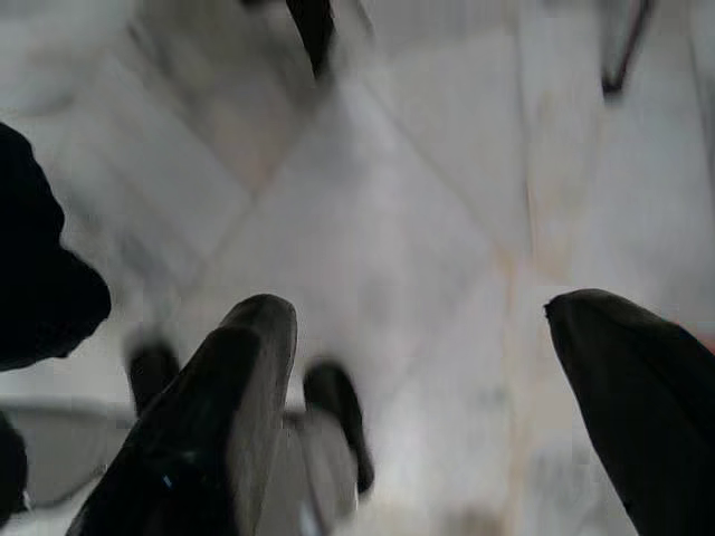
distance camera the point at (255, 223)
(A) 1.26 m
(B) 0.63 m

(B)

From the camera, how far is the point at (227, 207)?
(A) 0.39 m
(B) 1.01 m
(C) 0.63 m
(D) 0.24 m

(C)

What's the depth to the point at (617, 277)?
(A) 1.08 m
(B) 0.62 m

(B)

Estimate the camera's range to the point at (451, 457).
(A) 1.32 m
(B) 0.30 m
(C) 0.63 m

(C)

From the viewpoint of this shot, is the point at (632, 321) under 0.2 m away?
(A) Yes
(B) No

(A)

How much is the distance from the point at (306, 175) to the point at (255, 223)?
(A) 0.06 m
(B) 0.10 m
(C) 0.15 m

(B)

